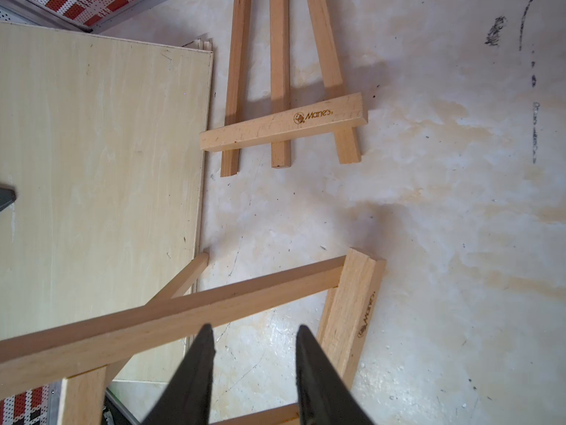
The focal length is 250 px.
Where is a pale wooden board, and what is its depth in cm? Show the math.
Location: (96, 108)
Opposite edges: (16, 190), (200, 206)
Size in pixels = sqrt((200 - 16)^2 + (206 - 190)^2) = 185 px
Real size ≈ 25.2 cm
Distance from the camera = focal length * real size / size in pixels = 250 * 25.2 / 185 = 34.1 cm
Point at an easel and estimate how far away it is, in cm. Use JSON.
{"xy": [79, 354], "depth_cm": 11.4}
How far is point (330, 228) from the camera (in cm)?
26.6
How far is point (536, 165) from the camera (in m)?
0.18
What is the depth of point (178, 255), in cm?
35.9
